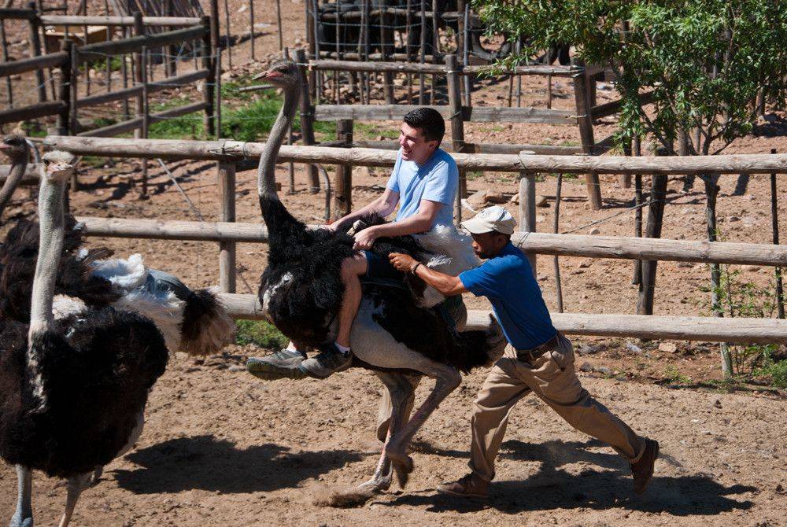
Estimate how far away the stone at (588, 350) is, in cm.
1330.5
